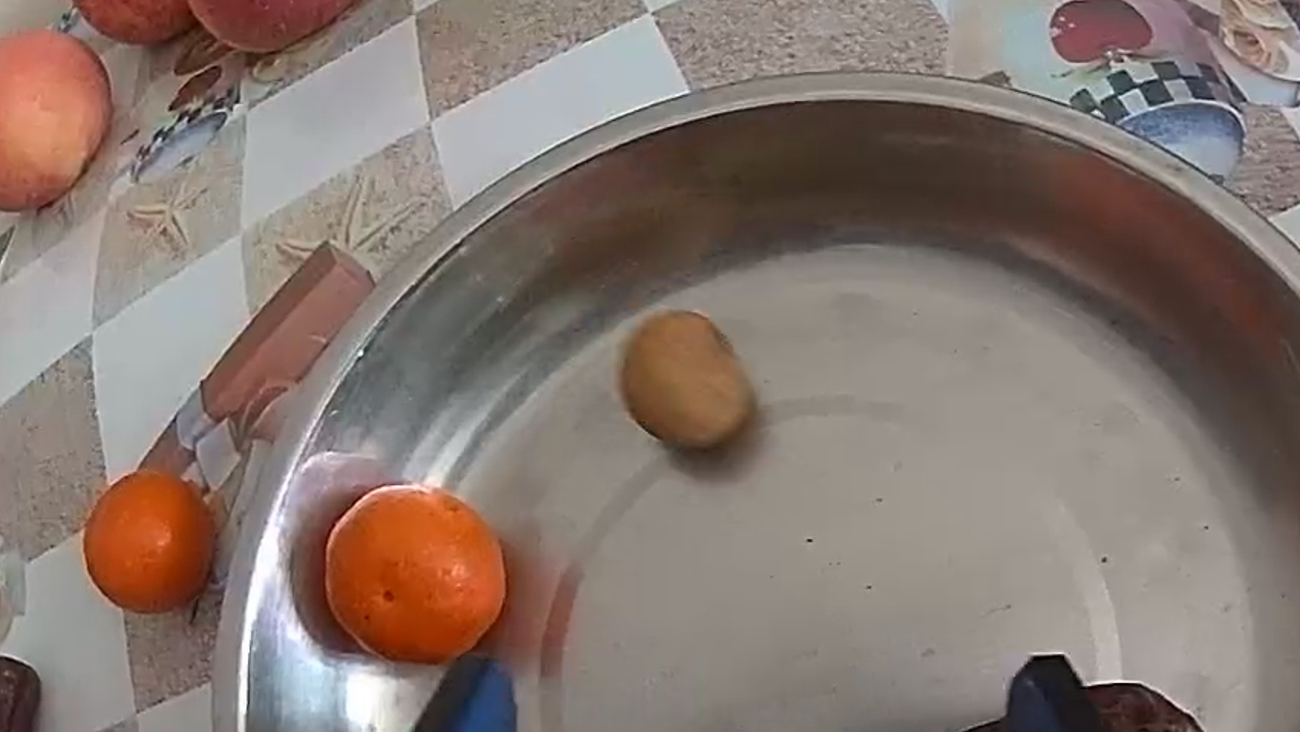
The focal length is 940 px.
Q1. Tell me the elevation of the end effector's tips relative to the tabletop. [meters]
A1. The tool tip's height over the tabletop is 0.044 m.

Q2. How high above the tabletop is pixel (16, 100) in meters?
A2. Pixel (16, 100) is 0.038 m above the tabletop.

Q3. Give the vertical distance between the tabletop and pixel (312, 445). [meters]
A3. Measured up from the tabletop, pixel (312, 445) is at 0.027 m.

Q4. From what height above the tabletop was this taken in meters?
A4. The lens's height over the tabletop is 0.176 m.

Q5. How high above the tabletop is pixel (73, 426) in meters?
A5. Measured up from the tabletop, pixel (73, 426) is at 0.000 m.

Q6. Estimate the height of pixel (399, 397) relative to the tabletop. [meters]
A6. Measured up from the tabletop, pixel (399, 397) is at 0.018 m.

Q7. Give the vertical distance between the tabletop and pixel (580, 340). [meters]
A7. Pixel (580, 340) is 0.000 m above the tabletop.

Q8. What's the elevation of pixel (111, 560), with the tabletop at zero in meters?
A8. Pixel (111, 560) is 0.026 m above the tabletop.

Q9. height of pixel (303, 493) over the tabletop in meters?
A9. Relative to the tabletop, the height of pixel (303, 493) is 0.026 m.

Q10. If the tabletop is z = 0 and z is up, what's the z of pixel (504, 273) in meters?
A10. Relative to the tabletop, the height of pixel (504, 273) is 0.018 m.

